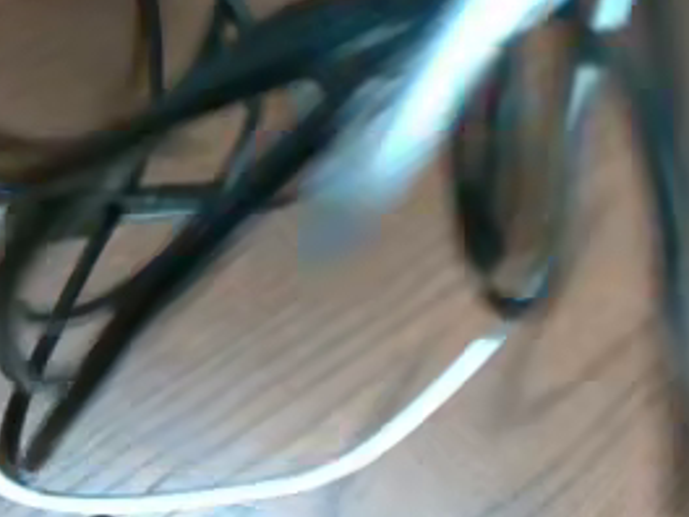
depth at pixel x=593, y=202: 0.370 m
pixel x=444, y=168 z-depth: 0.343 m
camera range to pixel x=570, y=291: 0.363 m
nearest to cam (pixel x=142, y=157|pixel x=510, y=251): Pixel x=142, y=157
sensor-to-pixel x=142, y=108 distance: 0.299 m
Euclidean distance pixel x=570, y=291 to pixel x=510, y=251: 0.036 m
estimated depth of pixel x=84, y=251: 0.291 m
